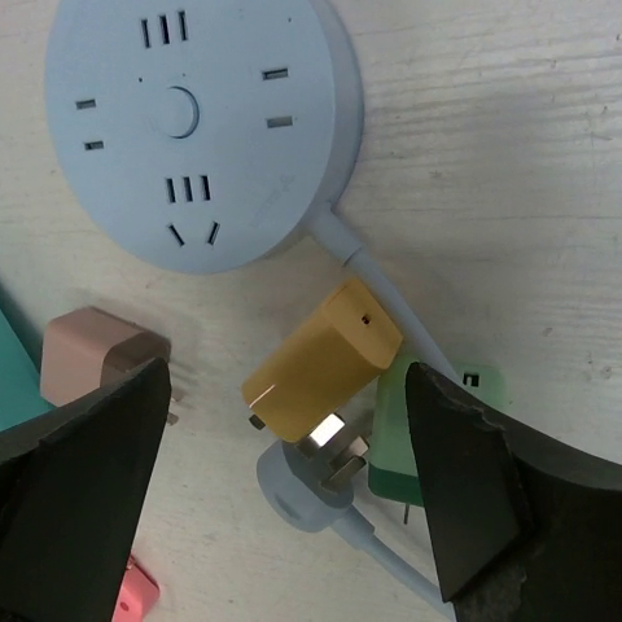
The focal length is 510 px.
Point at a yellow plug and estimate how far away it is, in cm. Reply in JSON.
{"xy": [349, 342], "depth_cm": 14.7}
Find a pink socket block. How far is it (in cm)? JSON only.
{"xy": [139, 596], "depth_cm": 25.6}
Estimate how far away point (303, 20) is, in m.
0.132
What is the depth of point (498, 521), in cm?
8.0
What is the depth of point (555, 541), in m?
0.062
